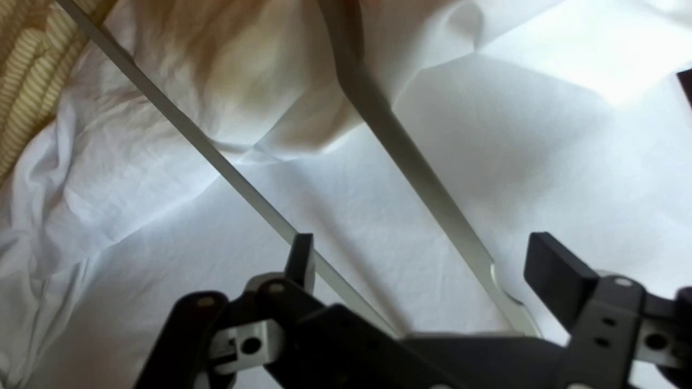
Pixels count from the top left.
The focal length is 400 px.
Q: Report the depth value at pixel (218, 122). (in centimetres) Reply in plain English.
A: The camera depth at pixel (218, 122) is 23.0 cm.
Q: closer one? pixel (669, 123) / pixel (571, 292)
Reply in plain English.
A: Looking at pixel (669, 123) and pixel (571, 292), what sits nearer the lens is pixel (571, 292).
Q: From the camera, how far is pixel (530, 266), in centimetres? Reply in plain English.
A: The camera sees pixel (530, 266) at a depth of 15.8 cm.
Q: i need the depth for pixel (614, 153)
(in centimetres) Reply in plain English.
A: The camera's distance to pixel (614, 153) comes out to 17.1 cm.
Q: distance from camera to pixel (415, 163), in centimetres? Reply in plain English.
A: The distance from the camera to pixel (415, 163) is 20.5 cm.
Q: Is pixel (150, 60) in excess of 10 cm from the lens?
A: Yep
